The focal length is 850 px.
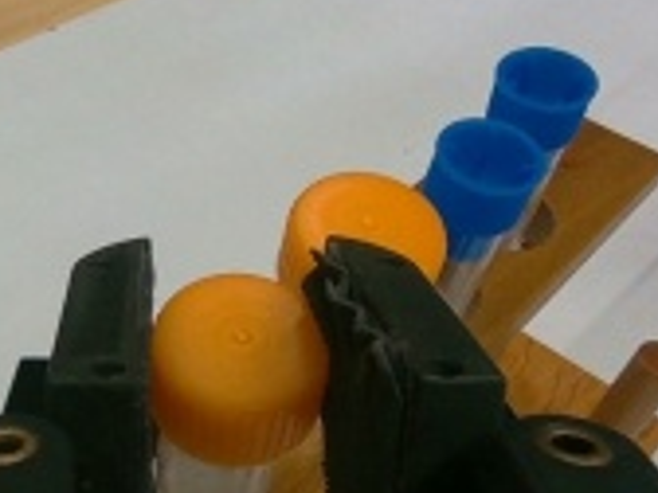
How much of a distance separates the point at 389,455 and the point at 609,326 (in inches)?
8.97

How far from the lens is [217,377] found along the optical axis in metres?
0.082

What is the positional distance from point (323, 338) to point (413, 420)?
0.060 feet

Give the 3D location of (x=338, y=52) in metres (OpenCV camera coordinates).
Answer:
(0.002, -0.085, 0.386)

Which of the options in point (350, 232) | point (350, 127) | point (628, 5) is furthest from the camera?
point (628, 5)

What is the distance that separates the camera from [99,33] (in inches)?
14.64

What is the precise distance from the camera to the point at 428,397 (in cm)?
7.3

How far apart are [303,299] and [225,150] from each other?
23.9cm

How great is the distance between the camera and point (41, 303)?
25.5 centimetres

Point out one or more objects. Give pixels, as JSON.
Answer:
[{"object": "clear tube", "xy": [233, 369]}]

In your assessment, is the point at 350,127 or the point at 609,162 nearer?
the point at 609,162

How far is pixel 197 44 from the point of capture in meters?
0.376

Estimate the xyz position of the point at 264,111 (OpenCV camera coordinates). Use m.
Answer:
(-0.027, -0.054, 0.346)

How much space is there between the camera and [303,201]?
9.8cm

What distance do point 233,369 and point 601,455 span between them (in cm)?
3.3

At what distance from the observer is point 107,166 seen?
30.8 centimetres

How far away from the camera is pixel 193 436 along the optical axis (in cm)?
8.4

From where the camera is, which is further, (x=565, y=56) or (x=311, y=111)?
(x=311, y=111)
